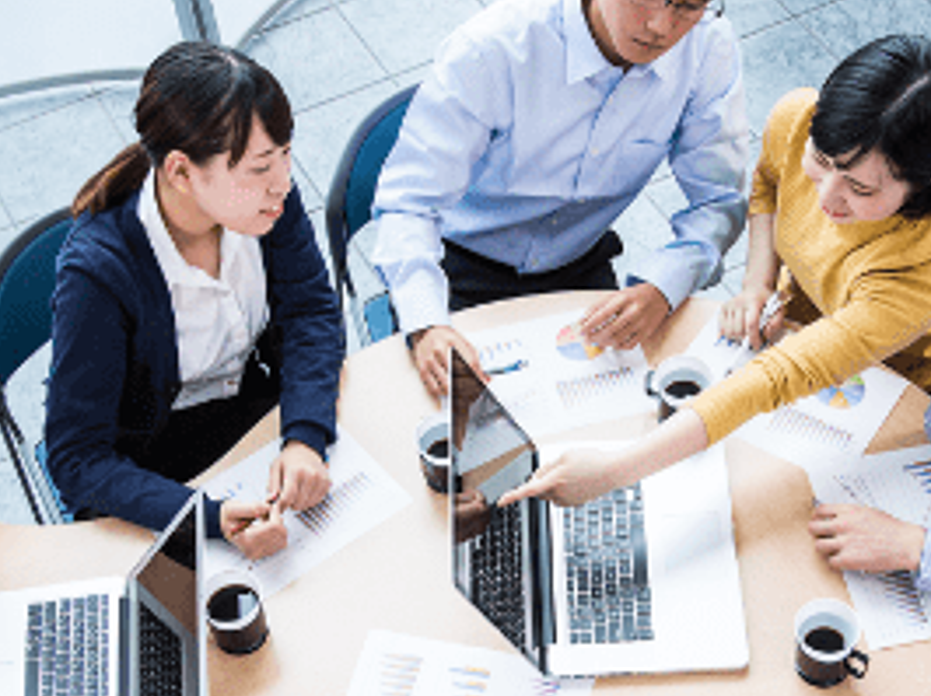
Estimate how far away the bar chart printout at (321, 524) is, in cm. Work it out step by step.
Edges: (205, 577), (376, 462)
True size ≈ 31.1 cm
Size in pixels = √((376 − 205)² + (577 − 462)²) = 206 px
Focal length ≈ 1320 px
Distance from the camera = focal length × true size / size in pixels = 1320 × 31.1 / 206 = 199.3 cm
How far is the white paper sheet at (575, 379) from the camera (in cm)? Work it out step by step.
Edges: (491, 391), (644, 352)
True size ≈ 25.7 cm
Size in pixels = √((644 − 491)² + (391 − 352)²) = 158 px
Distance from the camera = focal length × true size / size in pixels = 1320 × 25.7 / 158 = 214.7 cm
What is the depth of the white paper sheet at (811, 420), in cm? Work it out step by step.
Edges: (758, 448), (909, 383)
True size ≈ 26.1 cm
Size in pixels = √((909 − 758)² + (448 − 383)²) = 164 px
Distance from the camera = focal length × true size / size in pixels = 1320 × 26.1 / 164 = 210.1 cm
